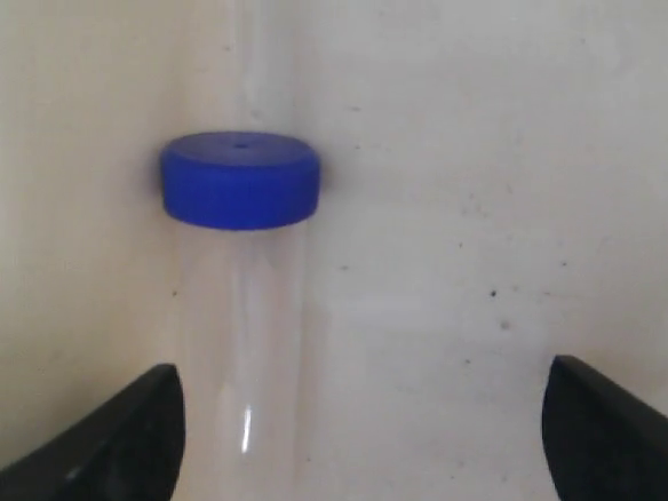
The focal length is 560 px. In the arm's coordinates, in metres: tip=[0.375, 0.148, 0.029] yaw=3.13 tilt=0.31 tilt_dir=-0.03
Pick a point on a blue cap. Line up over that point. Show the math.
Blue cap: at (239, 181)
Spot straight below the gripper: (391, 343)
Gap right in the image ≈ -0.027 m
Gap up in the image ≈ 0.046 m
Image right, in the arm's axes = (cos(yaw), sin(yaw)) = (cos(3.13), sin(3.13)) = (-1.000, 0.012)
Image up, in the arm's axes = (-sin(yaw), cos(yaw)) = (-0.012, -1.000)
Move = gap right × image right + gap up × image up = -0.027 × (-1.000, 0.012) + 0.046 × (-0.012, -1.000) = (0.026, -0.046) m
Target = tip + move = (0.375, 0.148) + (0.026, -0.046) = (0.401, 0.102) m
Length of the move = √(0.026² + (-0.046)²) = 0.053 m
Lined up before moving (within 0.02 m)? 0.053 ≥ 0.02, so no
